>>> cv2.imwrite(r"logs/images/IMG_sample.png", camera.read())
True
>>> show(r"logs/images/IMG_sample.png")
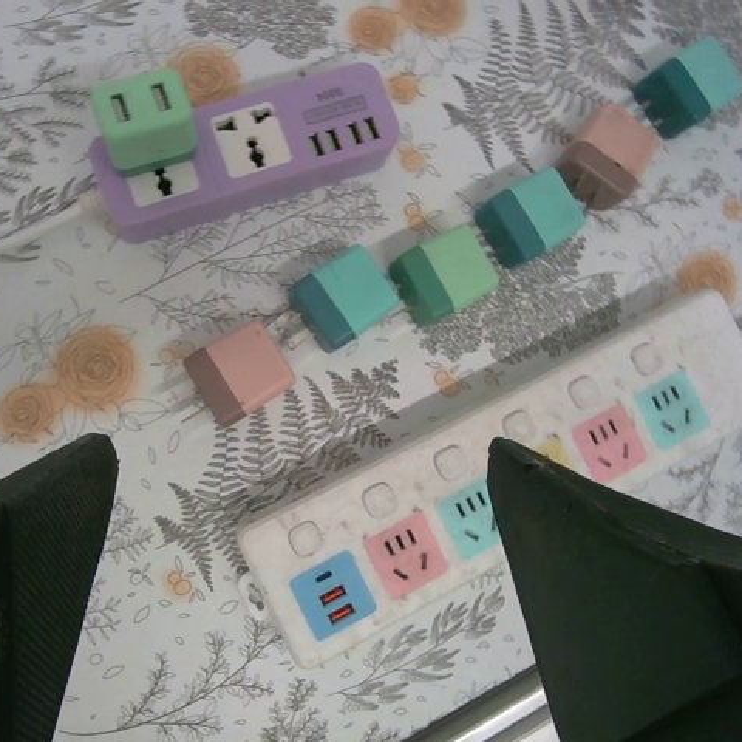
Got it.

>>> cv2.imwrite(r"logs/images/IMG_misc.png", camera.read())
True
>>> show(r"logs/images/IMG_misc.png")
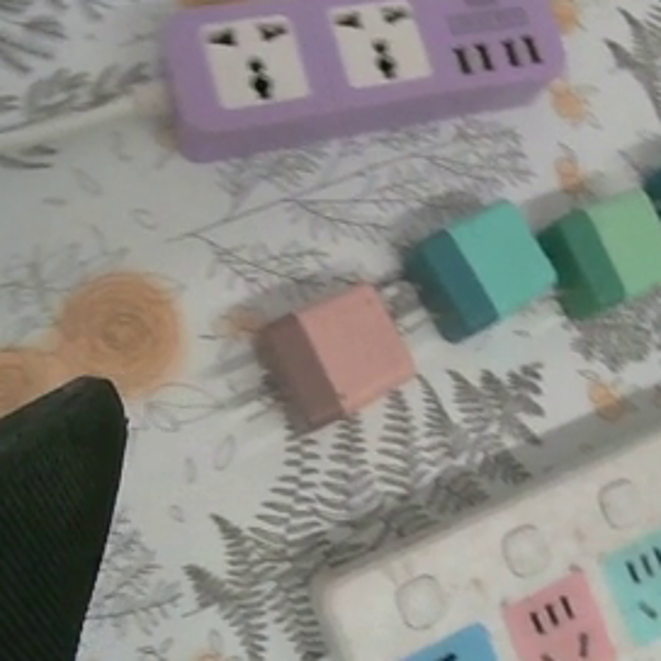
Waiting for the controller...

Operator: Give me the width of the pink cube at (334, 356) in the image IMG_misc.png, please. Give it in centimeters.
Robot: The pink cube at (334, 356) in the image IMG_misc.png measures 4.6 centimeters across.
